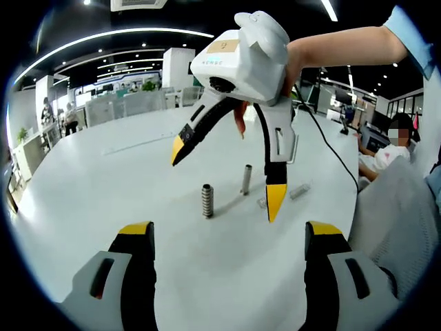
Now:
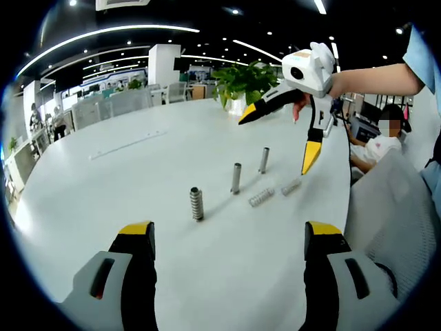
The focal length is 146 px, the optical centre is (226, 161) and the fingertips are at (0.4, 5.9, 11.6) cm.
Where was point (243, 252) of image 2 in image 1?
[249, 250]
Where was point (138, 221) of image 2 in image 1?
[140, 220]
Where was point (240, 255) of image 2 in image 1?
[247, 253]
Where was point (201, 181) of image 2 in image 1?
[213, 179]
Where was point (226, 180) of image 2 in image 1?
[236, 181]
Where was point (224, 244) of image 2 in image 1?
[232, 241]
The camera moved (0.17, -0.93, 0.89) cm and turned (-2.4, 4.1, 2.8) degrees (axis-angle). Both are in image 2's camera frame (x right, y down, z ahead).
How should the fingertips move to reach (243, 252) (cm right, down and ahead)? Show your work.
In image 1: (249, 250)
Lens distortion: too large to triangulate
Estimated depth ≈ 15.8 cm
Right of the camera ≈ 2.2 cm
Down from the camera ≈ 11.5 cm
Offset = (right, down, depth) − fingertips = (2.2, 11.5, 15.8) − (0.4, 5.9, 11.6) = (1.8, 5.6, 4.2) cm
Would closing now pinch that exact spot? no
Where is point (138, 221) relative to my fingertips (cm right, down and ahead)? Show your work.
In image 1: (140, 220)
Lens distortion: too large to triangulate
Estimated depth ≈ 18.0 cm
Right of the camera ≈ -13.3 cm
Down from the camera ≈ 9.1 cm
Offset = (right, down, depth) − fingertips = (-13.3, 9.1, 18.0) − (0.4, 5.9, 11.6) = (-13.7, 3.2, 6.4) cm
Would closing now pinch that exact spot? no
